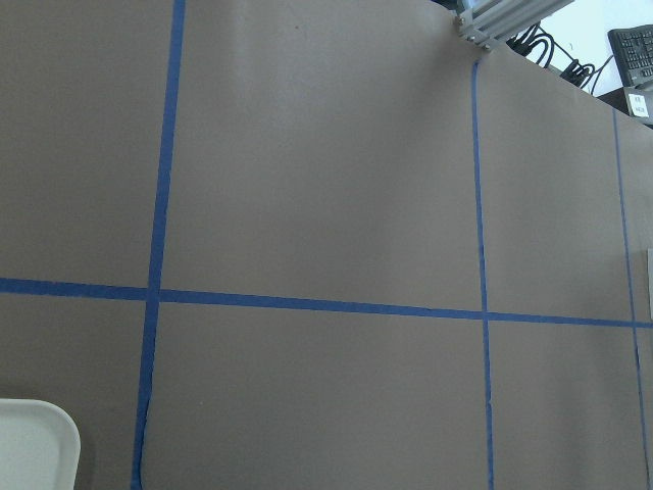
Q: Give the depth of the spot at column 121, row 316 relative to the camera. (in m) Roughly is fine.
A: Somewhere near 0.36 meters.
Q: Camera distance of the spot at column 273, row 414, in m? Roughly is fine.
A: About 0.41 meters from the camera.
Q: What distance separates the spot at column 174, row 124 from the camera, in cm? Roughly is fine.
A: 40 centimeters or so.
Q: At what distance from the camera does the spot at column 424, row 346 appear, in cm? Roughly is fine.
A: I'd say 52 centimeters.
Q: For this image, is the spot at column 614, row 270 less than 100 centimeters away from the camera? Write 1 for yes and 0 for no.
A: 1
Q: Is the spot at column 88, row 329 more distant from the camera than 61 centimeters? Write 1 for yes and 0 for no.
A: 0
